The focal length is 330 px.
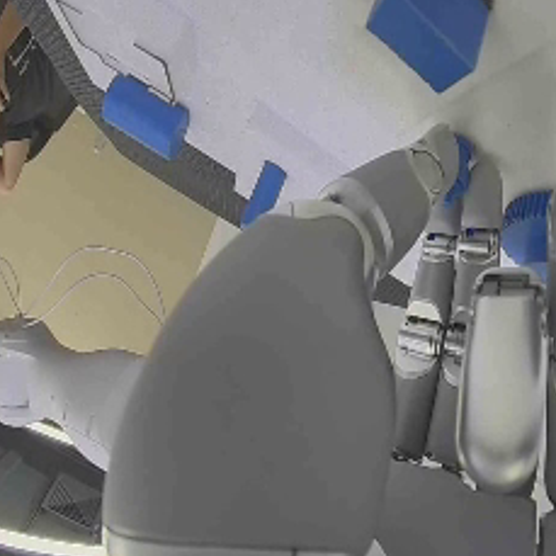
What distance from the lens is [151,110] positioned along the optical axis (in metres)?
0.21

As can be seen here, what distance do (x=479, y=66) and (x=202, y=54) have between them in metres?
0.13

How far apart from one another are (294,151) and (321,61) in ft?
0.21

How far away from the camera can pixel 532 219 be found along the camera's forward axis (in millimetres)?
100

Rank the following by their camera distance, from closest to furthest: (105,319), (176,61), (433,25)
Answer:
(433,25) → (176,61) → (105,319)

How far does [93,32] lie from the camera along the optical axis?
139mm

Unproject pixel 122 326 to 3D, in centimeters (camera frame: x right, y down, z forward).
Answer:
(-76.9, 18.7, 156.2)

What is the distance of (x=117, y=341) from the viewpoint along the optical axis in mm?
1561

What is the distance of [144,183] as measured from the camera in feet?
5.18

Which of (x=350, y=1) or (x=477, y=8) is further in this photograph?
(x=350, y=1)

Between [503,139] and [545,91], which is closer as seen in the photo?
[545,91]

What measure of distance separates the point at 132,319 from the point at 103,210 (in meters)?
0.46

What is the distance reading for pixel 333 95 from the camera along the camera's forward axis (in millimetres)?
121

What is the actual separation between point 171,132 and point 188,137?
0.06 m

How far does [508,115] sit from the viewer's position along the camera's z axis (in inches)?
3.11

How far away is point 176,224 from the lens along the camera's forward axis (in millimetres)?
1639

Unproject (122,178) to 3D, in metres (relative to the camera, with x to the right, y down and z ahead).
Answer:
(-0.787, -0.383, 1.565)

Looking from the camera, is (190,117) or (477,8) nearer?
(477,8)

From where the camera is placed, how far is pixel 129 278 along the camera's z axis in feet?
5.15

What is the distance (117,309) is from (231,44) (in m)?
1.63

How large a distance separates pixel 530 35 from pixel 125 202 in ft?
5.84

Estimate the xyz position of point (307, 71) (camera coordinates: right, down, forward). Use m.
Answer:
(0.009, -0.063, 0.116)

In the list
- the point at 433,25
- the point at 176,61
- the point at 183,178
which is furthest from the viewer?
the point at 183,178
